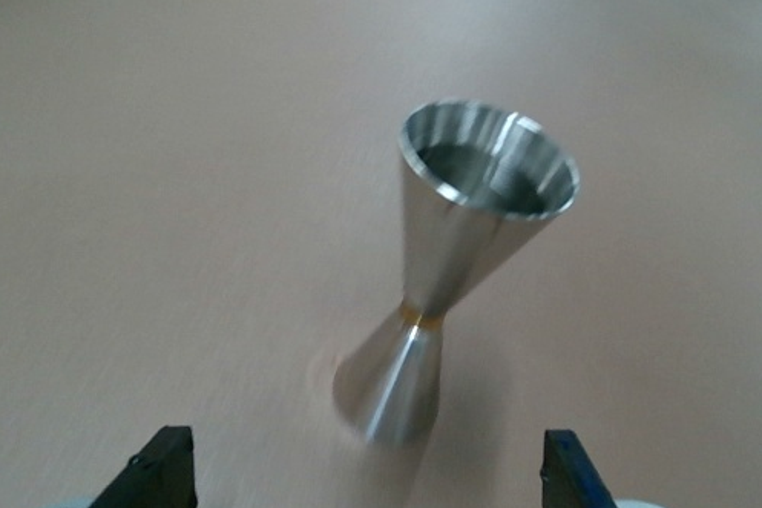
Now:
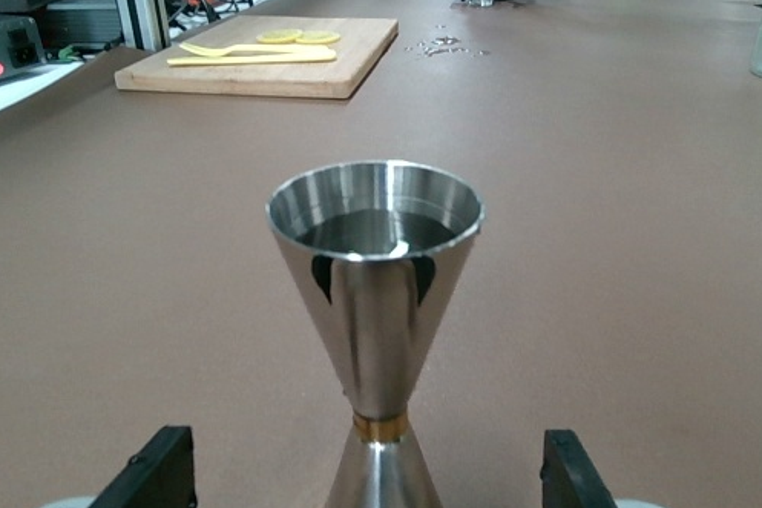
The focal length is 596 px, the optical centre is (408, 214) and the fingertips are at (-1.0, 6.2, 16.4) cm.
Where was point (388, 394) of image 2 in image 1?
[437, 300]
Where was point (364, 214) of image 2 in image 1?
[473, 152]
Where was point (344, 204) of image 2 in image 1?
[459, 137]
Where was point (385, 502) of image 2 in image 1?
[403, 374]
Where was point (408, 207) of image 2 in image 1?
[513, 163]
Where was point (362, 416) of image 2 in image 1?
[409, 307]
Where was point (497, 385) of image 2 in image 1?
[500, 297]
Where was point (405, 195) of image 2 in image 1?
[514, 151]
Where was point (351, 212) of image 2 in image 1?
[463, 146]
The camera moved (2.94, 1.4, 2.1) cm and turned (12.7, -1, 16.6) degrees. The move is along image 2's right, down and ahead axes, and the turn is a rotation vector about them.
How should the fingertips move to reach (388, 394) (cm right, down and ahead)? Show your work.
Same point in image 1: (437, 300)
Lens distortion: small
With the camera's turn undone = (437, 300) rotated by (-12.7, 1, -16.6) degrees = (494, 425)
Disparity in x = 494 − 388 = 106 px
Pixels from centre = 494 − 408 = 86 px
Depth = (focal length × move right − pixels from centre × move ahead) ÷ disparity = (596 × 2.94 − 86 × 2.1) ÷ 106 = (1752.24 − 180.6) ÷ 106 = 1571.64 ÷ 106 = 14.8 cm
Right of the camera = (x − centre x) × depth ÷ focal length = (388 − 408) × 14.8 ÷ 596 = -0.5 cm
Down from the camera = (y − centre y) × depth ÷ focal length = (394 − 214) × 14.8 ÷ 596 = 4.5 cm
Offset = (right, down, depth) − fingertips = (-0.5, 4.5, 14.8) − (-1.0, 6.2, 16.4) = (0.5, -1.7, -1.6) cm
Between the fingers? no
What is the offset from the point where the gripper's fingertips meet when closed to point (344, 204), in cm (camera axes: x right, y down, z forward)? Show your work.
Same point in image 1: (459, 137)
Lens distortion: small
With the camera's turn undone = (459, 137) rotated by (-12.7, 1, -16.6) degrees = (464, 255)
Disparity in x = 464 − 344 = 120 px
Pixels from centre = 464 − 408 = 56 px
Depth = (focal length × move right − pixels from centre × move ahead) ÷ disparity = (596 × 2.94 − 56 × 2.1) ÷ 120 = (1752.24 − 117.6) ÷ 120 = 1634.64 ÷ 120 = 13.6 cm
Right of the camera = (x − centre x) × depth ÷ focal length = (344 − 408) × 13.6 ÷ 596 = -1.5 cm
Down from the camera = (y − centre y) × depth ÷ focal length = (204 − 214) × 13.6 ÷ 596 = -0.2 cm
Offset = (right, down, depth) − fingertips = (-1.5, -0.2, 13.6) − (-1.0, 6.2, 16.4) = (-0.5, -6.4, -2.8) cm
Between the fingers? no
